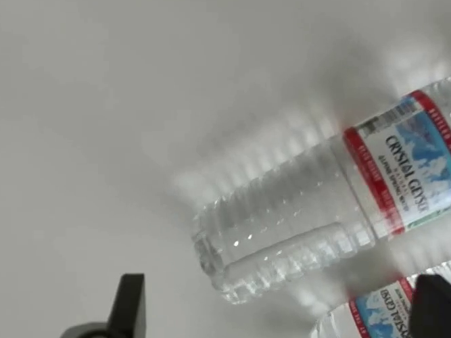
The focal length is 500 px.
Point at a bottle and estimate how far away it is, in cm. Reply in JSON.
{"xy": [411, 163], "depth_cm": 23.4}
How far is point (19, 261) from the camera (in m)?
0.34
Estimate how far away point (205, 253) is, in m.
0.27
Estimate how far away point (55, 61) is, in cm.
26.9
